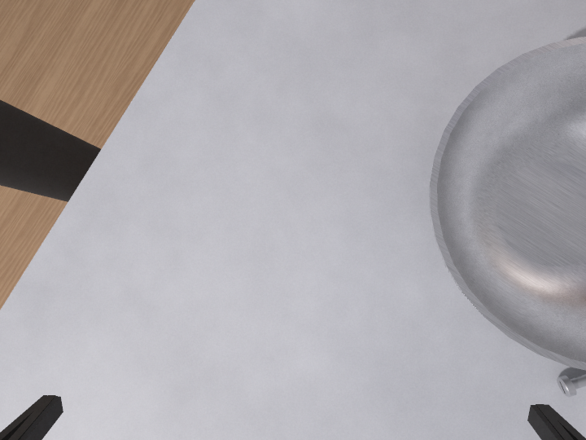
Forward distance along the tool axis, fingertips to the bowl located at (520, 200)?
13.6 cm

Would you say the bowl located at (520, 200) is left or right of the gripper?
right

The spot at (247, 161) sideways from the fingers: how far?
left: 2.9 cm

